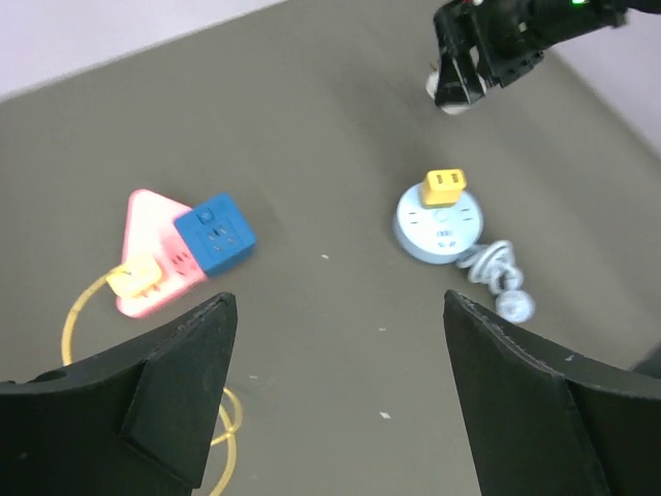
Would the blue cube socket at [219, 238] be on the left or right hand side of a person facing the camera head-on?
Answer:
Right.
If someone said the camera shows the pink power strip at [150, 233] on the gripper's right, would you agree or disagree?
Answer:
Disagree.
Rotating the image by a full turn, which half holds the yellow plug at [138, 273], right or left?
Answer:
Left.
